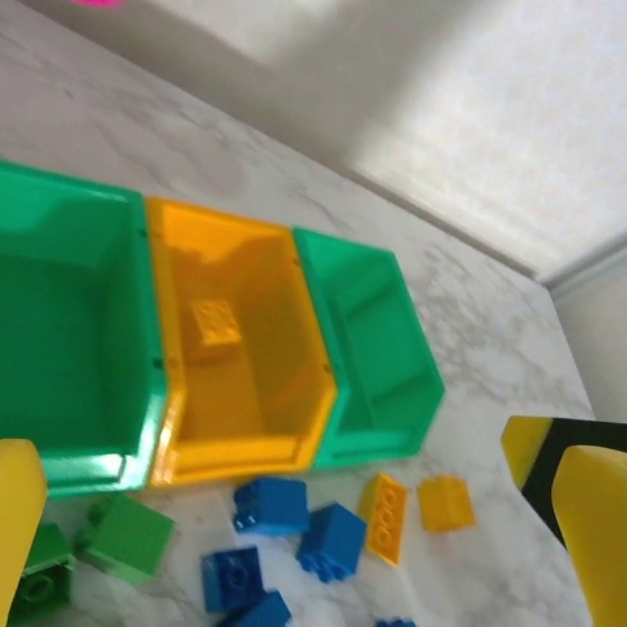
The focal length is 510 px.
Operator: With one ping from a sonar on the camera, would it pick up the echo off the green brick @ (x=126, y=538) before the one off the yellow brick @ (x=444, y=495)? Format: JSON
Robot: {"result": "yes"}
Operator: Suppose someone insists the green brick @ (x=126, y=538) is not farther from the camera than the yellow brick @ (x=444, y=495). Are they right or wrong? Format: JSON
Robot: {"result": "right"}
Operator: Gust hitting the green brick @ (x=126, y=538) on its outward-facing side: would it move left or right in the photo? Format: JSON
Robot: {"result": "right"}
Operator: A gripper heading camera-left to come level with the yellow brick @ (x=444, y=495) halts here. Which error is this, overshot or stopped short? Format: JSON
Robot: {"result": "overshot"}
